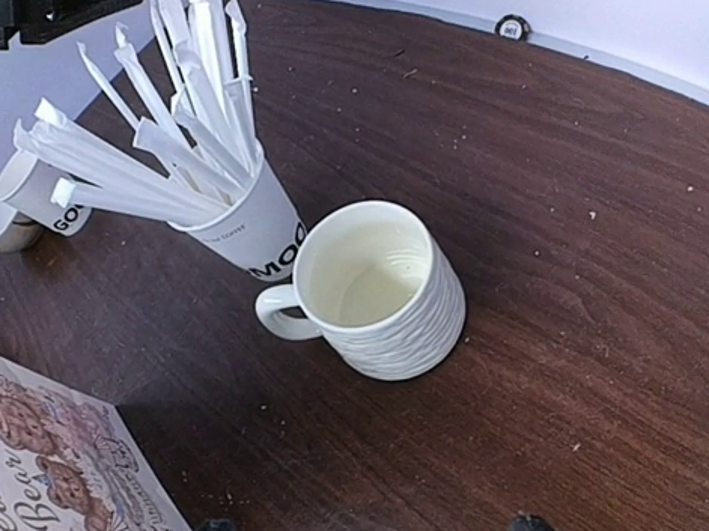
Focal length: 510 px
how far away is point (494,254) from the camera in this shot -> 37.3 centimetres.
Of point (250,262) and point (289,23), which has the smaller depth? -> Point (250,262).
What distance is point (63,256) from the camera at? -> 57.4 centimetres.
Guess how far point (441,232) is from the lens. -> 39.7 centimetres.
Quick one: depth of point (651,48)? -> 40.2 centimetres.
